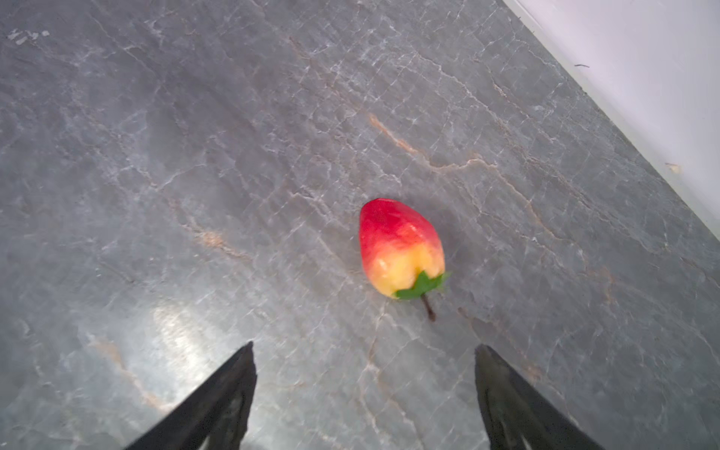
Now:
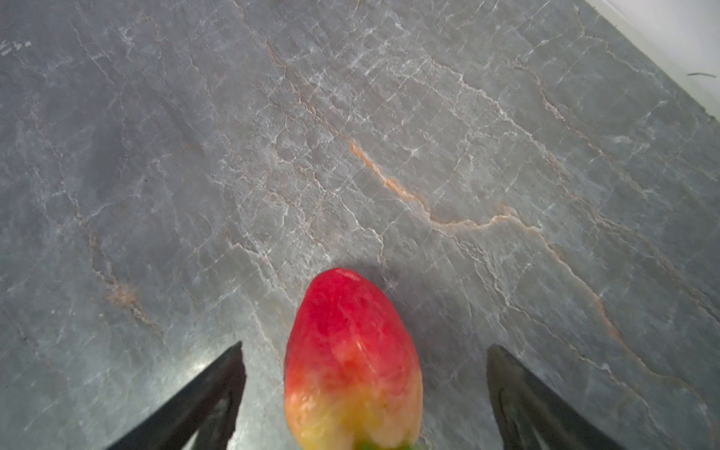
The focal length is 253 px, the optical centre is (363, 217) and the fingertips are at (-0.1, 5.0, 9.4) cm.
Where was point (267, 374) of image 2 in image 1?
[335, 274]
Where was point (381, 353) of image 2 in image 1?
[423, 229]
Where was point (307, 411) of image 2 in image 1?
[387, 263]
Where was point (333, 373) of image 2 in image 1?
[399, 241]
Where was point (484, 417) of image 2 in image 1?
[473, 275]
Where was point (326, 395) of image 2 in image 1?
[397, 252]
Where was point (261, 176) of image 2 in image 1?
[305, 143]
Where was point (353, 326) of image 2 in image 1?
[404, 219]
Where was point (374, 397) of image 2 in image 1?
[424, 249]
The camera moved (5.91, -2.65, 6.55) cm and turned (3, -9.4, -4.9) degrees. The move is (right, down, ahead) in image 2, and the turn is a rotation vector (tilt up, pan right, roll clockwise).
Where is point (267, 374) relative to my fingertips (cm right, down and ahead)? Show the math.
Match in image 1: (335, 274)
Lens distortion: small
Without the rotation = (335, 274) rotated by (-3, 9.4, 4.9) degrees = (371, 287)
Disparity in x = 371 - 267 = 104 px
Pixels from centre = 371 - 363 = 8 px
Depth = (focal length × move right - pixels from centre × move ahead) / disparity = (253 × 5.91 - 8 × 6.55) / 104 = (1495.23 - 52.4) / 104 = 1442.83 / 104 = 13.9 cm
Right of the camera ≈ -5.3 cm
Down from the camera ≈ 8.1 cm
From the fingertips = (right, down, depth) - fingertips = (-5.3, 8.1, 13.9) - (-0.1, 5.0, 9.4) = (-5.2, 3.1, 4.5) cm
Would closing now pinch that exact spot? no
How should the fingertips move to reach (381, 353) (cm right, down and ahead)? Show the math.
Match in image 1: (423, 229)
Lens distortion: small
Without the rotation = (423, 229) rotated by (-3, 9.4, 4.9) degrees = (467, 251)
Disparity in y = 251 - 353 = -102 px
Pixels from centre = 251 - 217 = 34 px
Depth = (focal length × move down - pixels from centre × move ahead) / disparity = (253 × (-2.65) - 34 × 6.55) / (-102) = (-670.45 - 222.7) / (-102) = -893.15 / (-102) = 8.8 cm
Right of the camera ≈ 0.6 cm
Down from the camera ≈ 4.4 cm
From the fingertips = (right, down, depth) - fingertips = (0.6, 4.4, 8.8) - (-0.1, 5.0, 9.4) = (0.7, -0.6, -0.6) cm
Would closing now pinch that exact spot? yes
